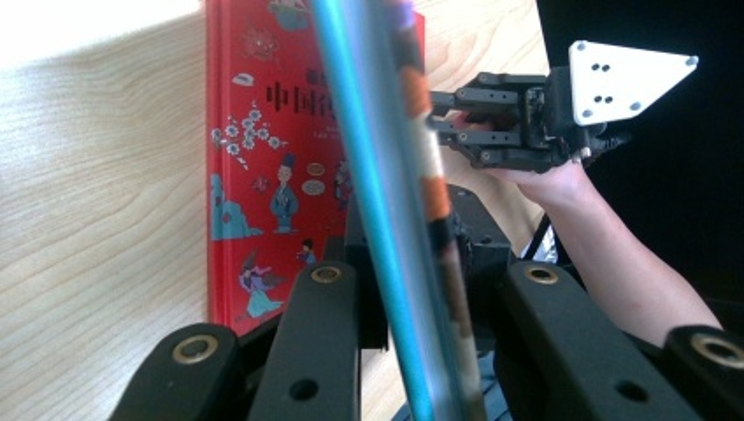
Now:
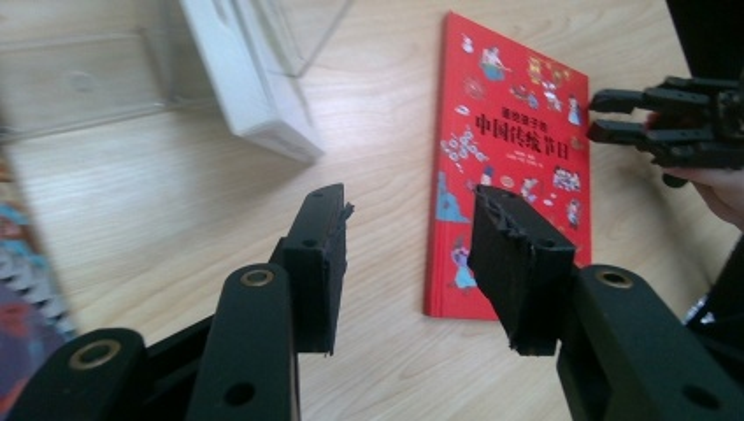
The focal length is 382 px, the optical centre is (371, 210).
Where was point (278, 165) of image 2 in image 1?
out of view
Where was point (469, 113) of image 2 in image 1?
[255, 83]
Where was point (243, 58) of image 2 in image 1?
out of view
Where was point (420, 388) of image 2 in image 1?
out of view
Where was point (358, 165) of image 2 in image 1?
[72, 183]
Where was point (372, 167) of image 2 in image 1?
[100, 182]
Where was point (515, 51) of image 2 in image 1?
out of view
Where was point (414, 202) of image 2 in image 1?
[182, 218]
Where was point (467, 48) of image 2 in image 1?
out of view
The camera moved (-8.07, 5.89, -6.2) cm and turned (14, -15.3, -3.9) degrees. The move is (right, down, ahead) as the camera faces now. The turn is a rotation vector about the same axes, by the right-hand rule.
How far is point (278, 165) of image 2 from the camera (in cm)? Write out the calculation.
In image 1: out of view, so can't triangulate
Depth ≈ 24.5 cm
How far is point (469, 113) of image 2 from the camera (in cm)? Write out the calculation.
In image 1: (255, 83)
Lens distortion: small
With the camera's turn undone = (255, 83) rotated by (-14, 15.3, 3.9) degrees = (369, 180)
Disparity in x = 369 - 469 = -100 px
Pixels from centre = 369 - 371 = -2 px
Depth = (focal length · move right - pixels from centre · move ahead) / disparity = (382 · (-8.07) - (-2) · (-6.2)) / (-100) = (-3082.74 - 12.4) / (-100) = -3095.14 / (-100) = 31.0 cm
